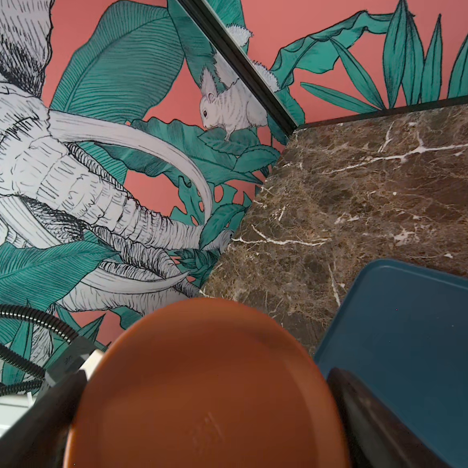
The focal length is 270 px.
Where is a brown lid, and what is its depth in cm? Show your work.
Position in the image: (227, 408)
Edges: (88, 383), (325, 383)
Apparent size = 325 - 88 = 237 px
Actual size ≈ 6.9 cm
Depth = focal length · actual size / apparent size = 270 · 6.9 / 237 = 7.9 cm
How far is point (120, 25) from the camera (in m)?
0.589
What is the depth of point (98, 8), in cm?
56.6
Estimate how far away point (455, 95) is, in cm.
47.1
